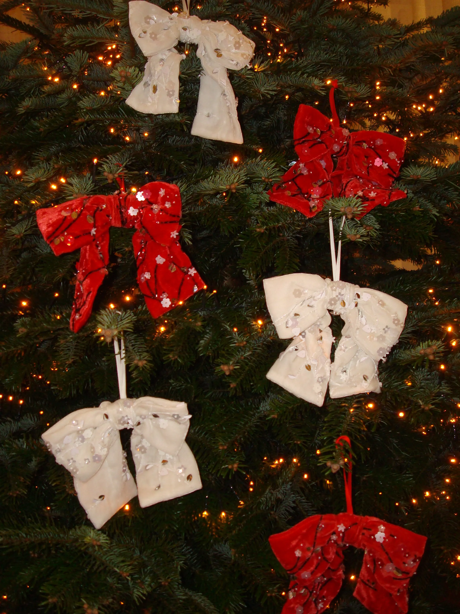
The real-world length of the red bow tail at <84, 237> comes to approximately 11.5 centimetres.
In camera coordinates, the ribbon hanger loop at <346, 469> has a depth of 48.4 centimetres.
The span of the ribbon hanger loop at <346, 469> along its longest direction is 6.5 centimetres.
